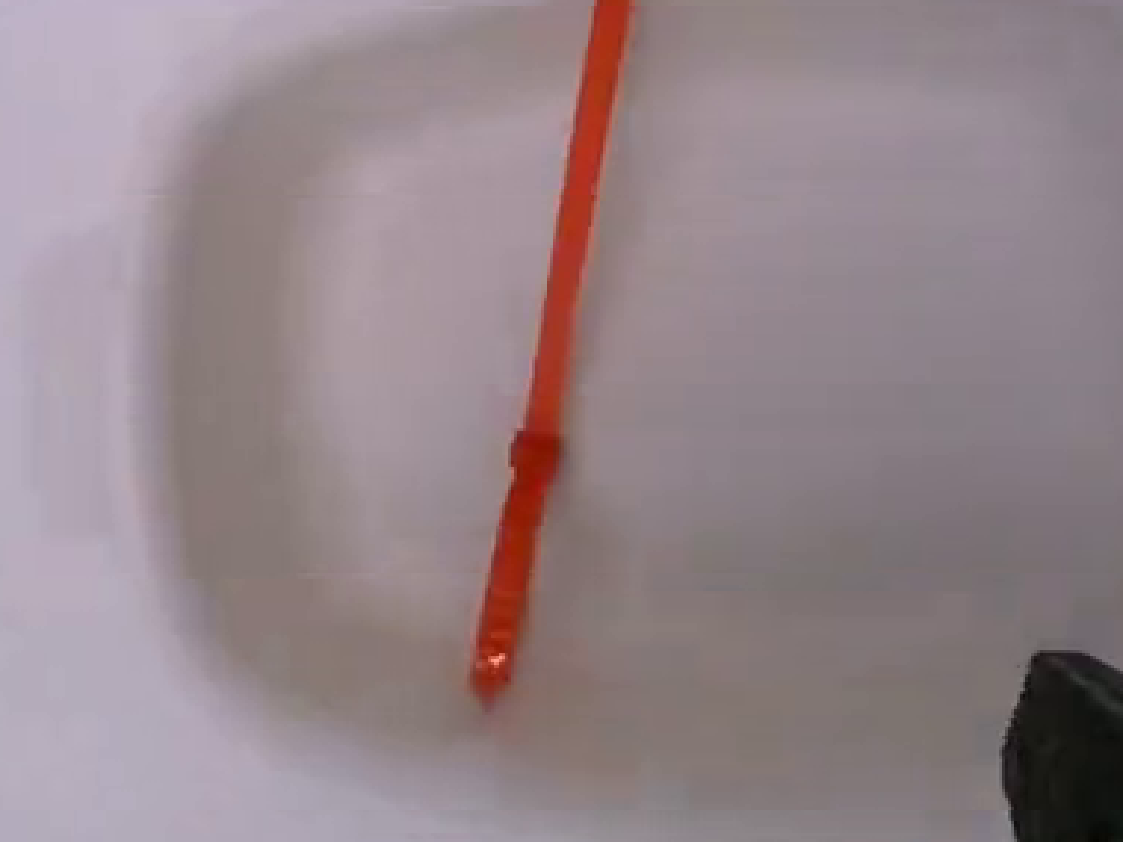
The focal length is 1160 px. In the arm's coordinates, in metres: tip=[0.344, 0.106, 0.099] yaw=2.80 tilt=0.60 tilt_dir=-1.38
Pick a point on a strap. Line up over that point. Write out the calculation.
Strap: pixel (542, 438)
Spot straight below the gripper: (700, 523)
Error right in the image ≈ -0.030 m
Error up in the image ≈ 0.016 m
Image right, in the arm's axes = (cos(yaw), sin(yaw)) = (cos(2.80), sin(2.80)) = (-0.942, 0.335)
Image up, in the arm's axes = (-sin(yaw), cos(yaw)) = (-0.335, -0.942)
Move = error right · image right + error up · image up = -0.030 · (-0.942, 0.335) + 0.016 · (-0.335, -0.942) = (0.023, -0.025) m
New position = tip + move = (0.344, 0.106) + (0.023, -0.025) = (0.367, 0.081) m
Distance to move = √(0.023² + (-0.025)²) = 0.034 m
Lined up already (within 0.02 m)? 0.034 ≥ 0.02, so no
